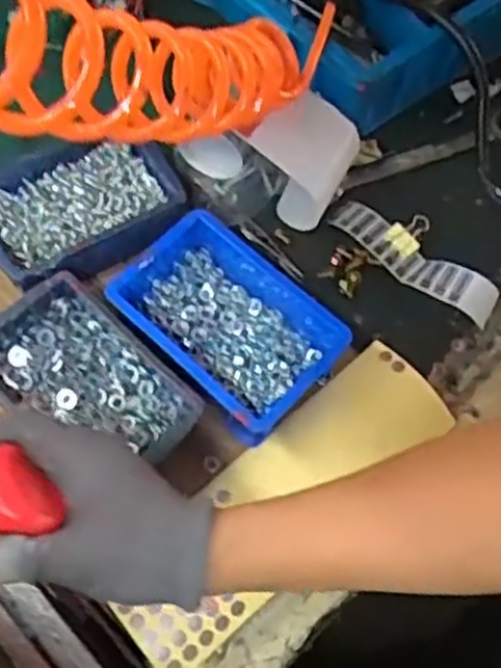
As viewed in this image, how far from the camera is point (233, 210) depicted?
61.8cm

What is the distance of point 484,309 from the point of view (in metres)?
0.585

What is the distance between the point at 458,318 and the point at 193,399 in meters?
0.221

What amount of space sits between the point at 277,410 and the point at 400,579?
0.170m

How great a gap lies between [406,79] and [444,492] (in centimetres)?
43.9

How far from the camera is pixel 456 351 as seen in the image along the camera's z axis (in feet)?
1.909

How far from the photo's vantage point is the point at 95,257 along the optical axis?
562 millimetres

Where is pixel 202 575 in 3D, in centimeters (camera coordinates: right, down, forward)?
(-2.4, 11.7, 37.6)

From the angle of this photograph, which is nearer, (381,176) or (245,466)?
(245,466)

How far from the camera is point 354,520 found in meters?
0.361

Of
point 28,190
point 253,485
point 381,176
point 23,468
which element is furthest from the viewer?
point 381,176

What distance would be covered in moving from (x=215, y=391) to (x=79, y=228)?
0.169 meters

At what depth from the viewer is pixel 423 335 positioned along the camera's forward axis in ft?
1.918

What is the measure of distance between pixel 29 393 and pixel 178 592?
0.646 feet

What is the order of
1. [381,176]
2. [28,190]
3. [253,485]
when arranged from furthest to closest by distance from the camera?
[381,176]
[28,190]
[253,485]

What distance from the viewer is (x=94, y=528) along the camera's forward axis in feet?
1.184

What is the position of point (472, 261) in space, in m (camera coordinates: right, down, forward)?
(0.174, -0.057, 0.610)

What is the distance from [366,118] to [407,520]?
37.9 centimetres

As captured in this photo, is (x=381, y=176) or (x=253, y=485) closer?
(x=253, y=485)

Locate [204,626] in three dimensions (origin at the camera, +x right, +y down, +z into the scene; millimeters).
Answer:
(-29, 181, 478)

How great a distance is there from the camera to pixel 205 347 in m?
0.554

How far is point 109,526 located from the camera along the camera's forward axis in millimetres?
364
